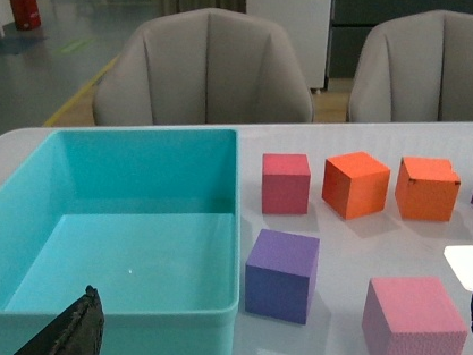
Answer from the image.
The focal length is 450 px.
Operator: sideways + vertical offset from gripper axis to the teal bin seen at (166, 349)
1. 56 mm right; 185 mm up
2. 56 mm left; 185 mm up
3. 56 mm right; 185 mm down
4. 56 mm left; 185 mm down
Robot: 4.
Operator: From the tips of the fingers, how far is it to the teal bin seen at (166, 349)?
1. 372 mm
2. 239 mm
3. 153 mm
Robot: 2.
